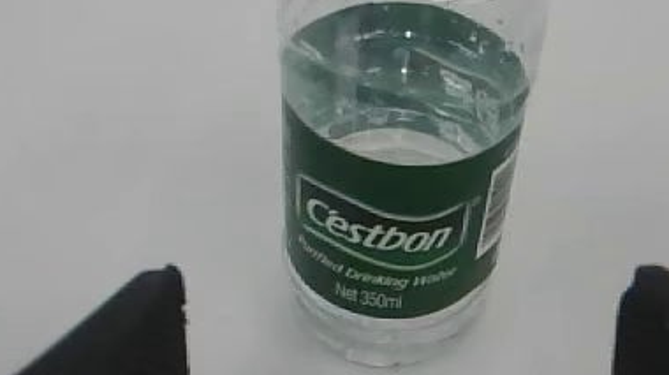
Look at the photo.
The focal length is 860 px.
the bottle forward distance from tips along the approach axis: 7cm
